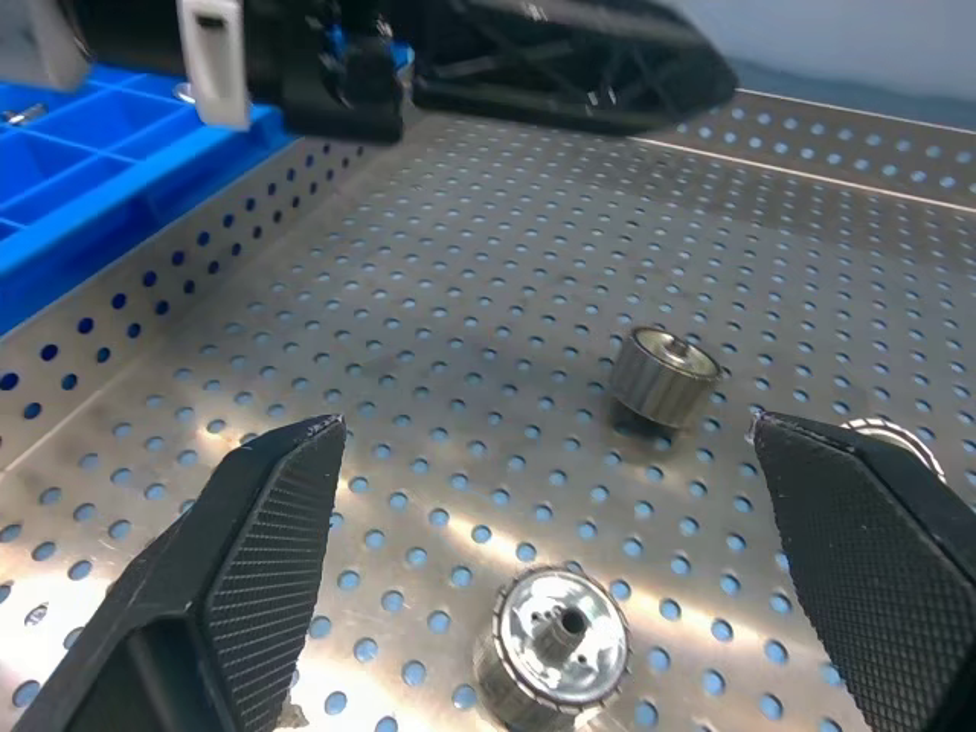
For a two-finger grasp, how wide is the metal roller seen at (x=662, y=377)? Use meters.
0.037 meters

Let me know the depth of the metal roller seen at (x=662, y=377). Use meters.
0.236 meters

